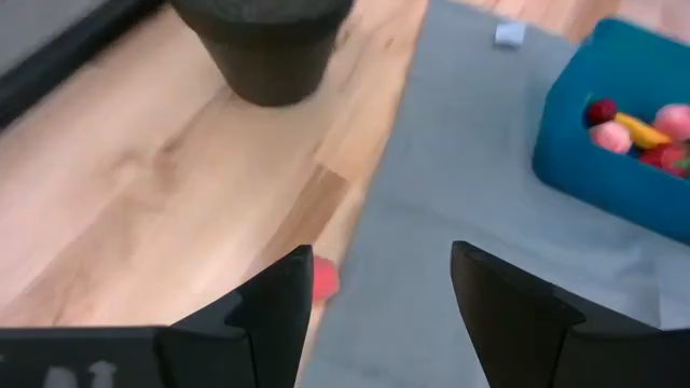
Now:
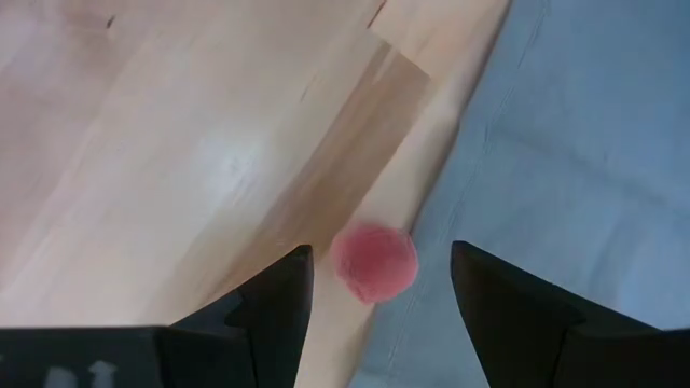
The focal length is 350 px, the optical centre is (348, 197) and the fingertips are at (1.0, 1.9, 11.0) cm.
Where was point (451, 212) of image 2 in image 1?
[364, 251]
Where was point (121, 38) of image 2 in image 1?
[181, 172]
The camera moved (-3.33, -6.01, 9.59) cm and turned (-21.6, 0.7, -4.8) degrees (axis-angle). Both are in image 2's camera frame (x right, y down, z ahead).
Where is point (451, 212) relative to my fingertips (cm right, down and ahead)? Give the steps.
Same point in image 1: (364, 251)
Lens distortion: small
With the camera's turn undone = (364, 251) rotated by (21.6, -0.7, 4.8) degrees = (361, 118)
Parallax in y = 118 - 212 = -94 px
Pixels from centre = 118 - 197 = -79 px
Depth = (focal length · move down - pixels from centre · move ahead) / parallax = (350 · (-6.01) - (-79) · 9.59) / (-94) = (-2103.5 - (-757.61)) / (-94) = -1345.89 / (-94) = 14.3 cm
Right of the camera = (x - centre x) · depth / focal length = (451 - 348) · 14.3 / 350 = 4.2 cm
Down from the camera = (y - centre y) · depth / focal length = (212 - 197) · 14.3 / 350 = 0.6 cm
Offset = (right, down, depth) - fingertips = (4.2, 0.6, 14.3) - (1.0, 1.9, 11.0) = (3.2, -1.3, 3.3) cm
If I closed now, would that point be between the fingertips? no
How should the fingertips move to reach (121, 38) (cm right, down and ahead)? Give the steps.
Same point in image 1: (181, 172)
Lens distortion: small
With the camera's turn undone = (181, 172) rotated by (21.6, -0.7, 4.8) degrees = (165, 11)
Parallax in x = 165 - 121 = 44 px
Pixels from centre = 165 - 348 = -183 px
Depth = (focal length · move right - pixels from centre · move ahead) / parallax = (350 · (-3.33) - (-183) · 9.59) / 44 = (-1165.5 - (-1754.97)) / 44 = 589.47 / 44 = 13.4 cm
Right of the camera ≈ -8.8 cm
Down from the camera ≈ -6.2 cm
Offset = (right, down, depth) - fingertips = (-8.8, -6.2, 13.4) - (1.0, 1.9, 11.0) = (-9.8, -8.1, 2.4) cm
If I closed now, would that point be between the fingertips? no
